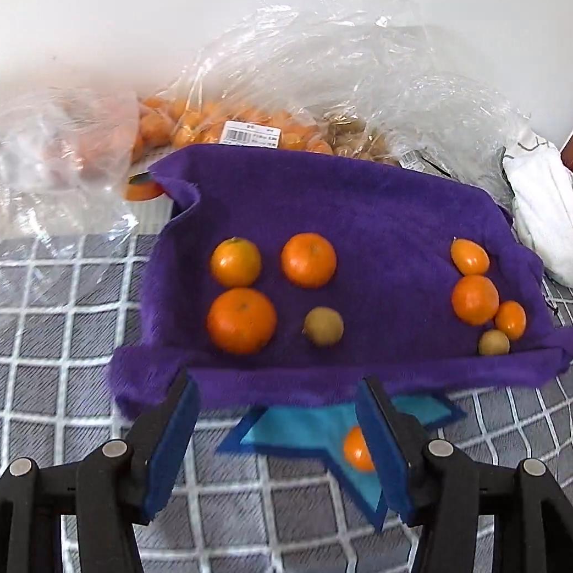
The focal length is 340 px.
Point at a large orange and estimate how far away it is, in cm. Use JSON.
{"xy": [241, 320], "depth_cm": 19.3}
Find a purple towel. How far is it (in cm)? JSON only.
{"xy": [391, 223], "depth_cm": 30.4}
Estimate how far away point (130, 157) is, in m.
0.24
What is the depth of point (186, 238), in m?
0.22
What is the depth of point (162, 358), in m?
0.16
